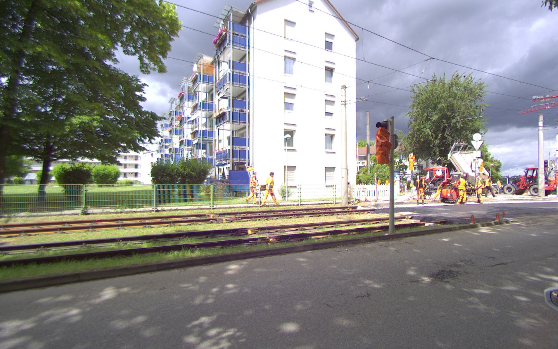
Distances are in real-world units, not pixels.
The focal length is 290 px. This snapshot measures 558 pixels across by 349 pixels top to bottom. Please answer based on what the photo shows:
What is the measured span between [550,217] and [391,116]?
876 cm

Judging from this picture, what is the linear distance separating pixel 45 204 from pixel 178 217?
22.8 feet

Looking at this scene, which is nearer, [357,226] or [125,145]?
[357,226]

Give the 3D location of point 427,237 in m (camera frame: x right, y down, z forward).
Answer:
(3.63, 1.45, 7.09)

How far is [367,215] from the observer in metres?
12.3

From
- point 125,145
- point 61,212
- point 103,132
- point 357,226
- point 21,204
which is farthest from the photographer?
point 103,132

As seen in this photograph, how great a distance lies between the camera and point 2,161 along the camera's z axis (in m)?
12.4

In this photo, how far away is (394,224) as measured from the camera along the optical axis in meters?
9.61

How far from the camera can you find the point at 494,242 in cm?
672

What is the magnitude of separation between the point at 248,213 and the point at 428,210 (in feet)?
26.8

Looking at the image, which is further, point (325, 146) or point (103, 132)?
point (325, 146)

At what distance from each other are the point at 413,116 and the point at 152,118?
46661mm

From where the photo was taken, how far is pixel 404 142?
50723 millimetres

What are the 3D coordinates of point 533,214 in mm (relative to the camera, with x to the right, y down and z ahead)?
(10797, 1558, 12238)

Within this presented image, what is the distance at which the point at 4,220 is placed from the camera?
9315mm

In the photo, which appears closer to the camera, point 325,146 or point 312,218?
point 312,218

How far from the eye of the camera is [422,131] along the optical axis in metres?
47.5

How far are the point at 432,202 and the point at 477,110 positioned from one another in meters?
40.8

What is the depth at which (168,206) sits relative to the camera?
12.5m

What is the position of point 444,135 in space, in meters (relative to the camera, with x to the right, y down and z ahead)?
(27.40, -6.64, 47.96)

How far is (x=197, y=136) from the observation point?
2913 cm

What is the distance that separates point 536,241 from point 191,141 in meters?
29.3

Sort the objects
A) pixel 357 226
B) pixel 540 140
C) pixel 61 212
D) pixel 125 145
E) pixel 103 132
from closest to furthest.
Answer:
1. pixel 357 226
2. pixel 61 212
3. pixel 125 145
4. pixel 103 132
5. pixel 540 140
